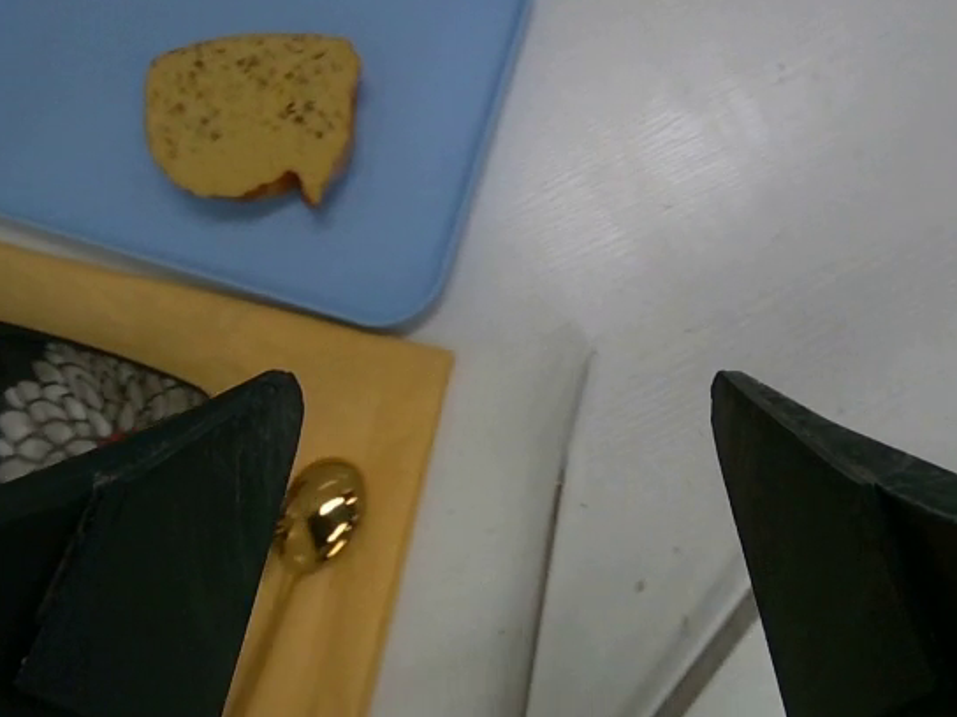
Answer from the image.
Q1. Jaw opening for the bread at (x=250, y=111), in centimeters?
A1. 10.7 cm

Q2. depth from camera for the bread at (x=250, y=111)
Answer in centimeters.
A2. 34.0 cm

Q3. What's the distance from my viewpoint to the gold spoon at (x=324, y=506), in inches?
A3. 13.4 in

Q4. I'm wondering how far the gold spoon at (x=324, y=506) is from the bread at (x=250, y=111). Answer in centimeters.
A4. 20.0 cm

